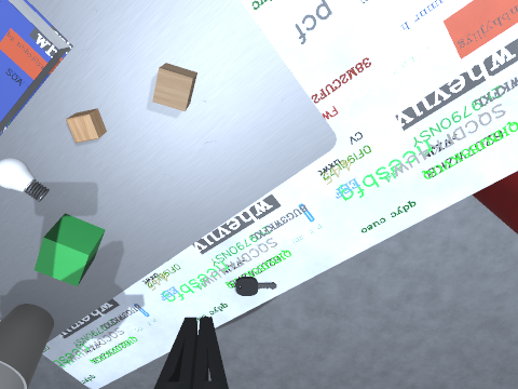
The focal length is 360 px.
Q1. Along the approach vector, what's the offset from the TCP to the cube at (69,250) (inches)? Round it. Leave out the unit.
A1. 8

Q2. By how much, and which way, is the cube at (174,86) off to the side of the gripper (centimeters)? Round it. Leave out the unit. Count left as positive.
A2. 3

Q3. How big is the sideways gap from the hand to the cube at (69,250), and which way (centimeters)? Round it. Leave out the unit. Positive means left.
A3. 14

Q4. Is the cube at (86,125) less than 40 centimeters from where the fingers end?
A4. yep

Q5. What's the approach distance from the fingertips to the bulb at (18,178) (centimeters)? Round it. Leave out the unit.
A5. 23

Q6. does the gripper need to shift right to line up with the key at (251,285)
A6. yep

